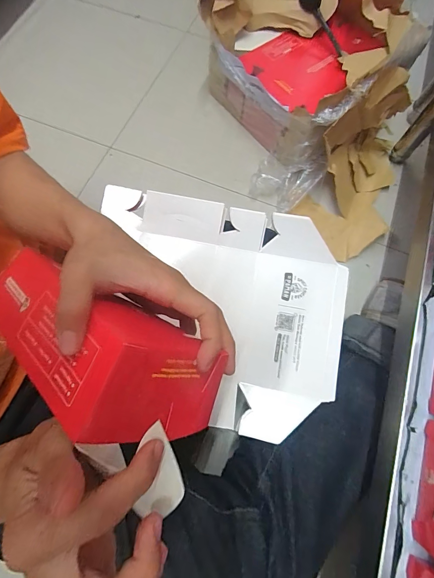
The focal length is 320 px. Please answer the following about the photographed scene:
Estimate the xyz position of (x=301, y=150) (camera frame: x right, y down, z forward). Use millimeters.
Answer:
(152, -254, 532)

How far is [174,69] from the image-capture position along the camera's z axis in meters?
0.71

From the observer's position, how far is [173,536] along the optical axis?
1.182ft

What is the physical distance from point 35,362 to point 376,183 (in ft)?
2.13

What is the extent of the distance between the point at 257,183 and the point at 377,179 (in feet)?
0.82

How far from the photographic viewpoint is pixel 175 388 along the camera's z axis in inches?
9.05

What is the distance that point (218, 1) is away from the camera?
0.49 metres

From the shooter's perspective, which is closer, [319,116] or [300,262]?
[300,262]

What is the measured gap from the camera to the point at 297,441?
0.41 m

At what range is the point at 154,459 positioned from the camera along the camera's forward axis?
0.20 meters

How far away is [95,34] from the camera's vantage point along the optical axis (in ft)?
2.29

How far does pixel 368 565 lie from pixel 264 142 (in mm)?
717

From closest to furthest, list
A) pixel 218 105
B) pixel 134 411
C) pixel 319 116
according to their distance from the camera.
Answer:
pixel 134 411 < pixel 319 116 < pixel 218 105

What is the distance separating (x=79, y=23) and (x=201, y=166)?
0.50 metres

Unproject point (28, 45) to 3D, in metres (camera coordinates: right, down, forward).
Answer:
(-0.418, -0.545, 0.630)

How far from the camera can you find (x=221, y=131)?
25.67 inches

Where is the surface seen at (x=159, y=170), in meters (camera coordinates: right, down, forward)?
(-0.120, -0.256, 0.636)

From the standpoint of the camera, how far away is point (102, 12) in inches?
27.55

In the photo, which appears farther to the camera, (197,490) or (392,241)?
(392,241)

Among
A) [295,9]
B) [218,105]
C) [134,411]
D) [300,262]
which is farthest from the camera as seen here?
[218,105]

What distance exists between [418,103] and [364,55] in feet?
0.61

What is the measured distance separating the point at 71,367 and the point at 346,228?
0.55 meters

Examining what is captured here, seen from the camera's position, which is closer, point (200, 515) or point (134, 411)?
point (134, 411)
